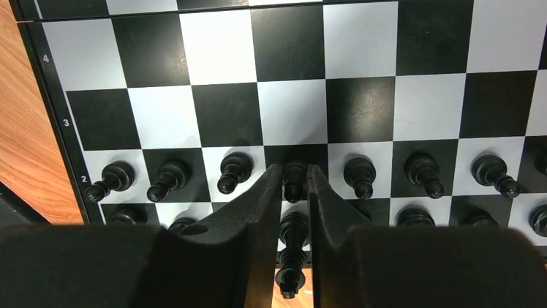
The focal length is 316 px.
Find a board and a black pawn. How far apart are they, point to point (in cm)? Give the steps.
Board: pixel (357, 45), depth ≈ 13.8 cm
Black pawn: pixel (294, 183), depth ≈ 15.0 cm
Gap in the image plane ≈ 6.8 cm
Depth gap = 15.0 - 13.8 = 1.2 cm
Straight-line distance = sqrt(gap in the image plane^2 + depth gap^2) = sqrt(6.8^2 + 1.2^2) = 6.9 cm
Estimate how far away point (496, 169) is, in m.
0.146
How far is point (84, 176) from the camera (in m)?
0.166
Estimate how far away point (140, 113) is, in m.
0.153
